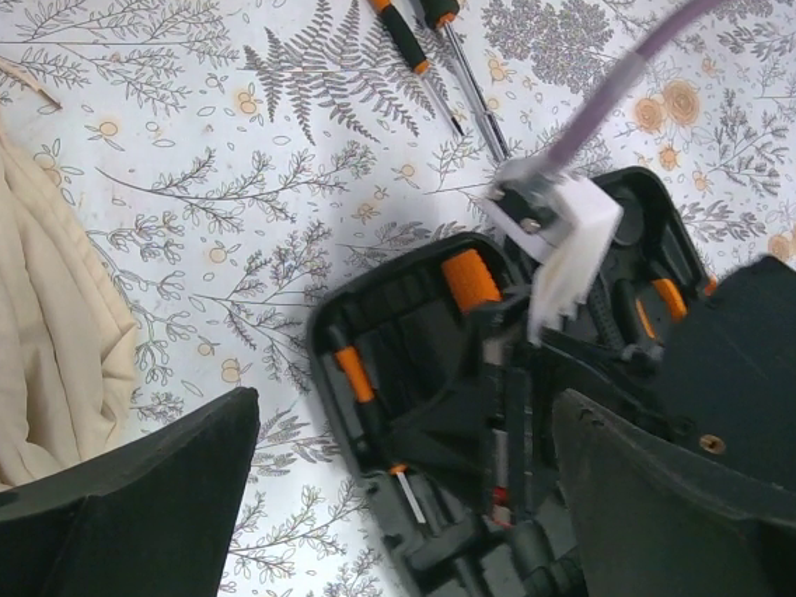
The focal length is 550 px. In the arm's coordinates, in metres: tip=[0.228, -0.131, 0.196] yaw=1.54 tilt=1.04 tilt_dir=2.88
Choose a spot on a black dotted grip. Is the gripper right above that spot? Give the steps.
Black dotted grip: at (449, 7)
Going straight down, the gripper lands at: (295, 397)
Error right in the picture ≈ 0.090 m
Error up in the picture ≈ 0.257 m
Picture right, in the arm's axes = (cos(yaw), sin(yaw)) = (cos(1.54), sin(1.54)) = (0.031, 1.000)
Picture up, in the arm's axes = (-sin(yaw), cos(yaw)) = (-1.000, 0.031)
Move = error right × picture right + error up × picture up = 0.090 × (0.031, 1.000) + 0.257 × (-1.000, 0.031) = (-0.254, 0.098) m
New position = tip + move = (0.228, -0.131) + (-0.254, 0.098) = (-0.026, -0.033) m
Distance to move = √((-0.254)² + 0.098²) = 0.272 m
Lined up (within 0.02 m)? 0.272 ≥ 0.02, so no
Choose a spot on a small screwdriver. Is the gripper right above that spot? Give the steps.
Small screwdriver: at (408, 46)
Going straight down, the gripper lands at: (295, 397)
Error right in the picture ≈ 0.066 m
Error up in the picture ≈ 0.230 m
Picture right, in the arm's axes = (cos(yaw), sin(yaw)) = (cos(1.54), sin(1.54)) = (0.031, 1.000)
Picture up, in the arm's axes = (-sin(yaw), cos(yaw)) = (-1.000, 0.031)
Move = error right × picture right + error up × picture up = 0.066 × (0.031, 1.000) + 0.230 × (-1.000, 0.031) = (-0.228, 0.073) m
New position = tip + move = (0.228, -0.131) + (-0.228, 0.073) = (0.000, -0.058) m
Distance to move = √((-0.228)² + 0.073²) = 0.239 m
Lined up (within 0.02 m)? 0.239 ≥ 0.02, so no
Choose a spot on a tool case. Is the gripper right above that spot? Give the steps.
Tool case: at (499, 590)
Going straight down, the gripper lands at: (295, 397)
Error right in the picture ≈ 0.125 m
Error up in the picture ≈ -0.119 m
Picture right, in the arm's axes = (cos(yaw), sin(yaw)) = (cos(1.54), sin(1.54)) = (0.031, 1.000)
Picture up, in the arm's axes = (-sin(yaw), cos(yaw)) = (-1.000, 0.031)
Move = error right × picture right + error up × picture up = 0.125 × (0.031, 1.000) + (-0.119) × (-1.000, 0.031) = (0.123, 0.121) m
New position = tip + move = (0.228, -0.131) + (0.123, 0.121) = (0.351, -0.010) m
Distance to move = √(0.123² + 0.121²) = 0.173 m
Lined up (within 0.02 m)? 0.173 ≥ 0.02, so no
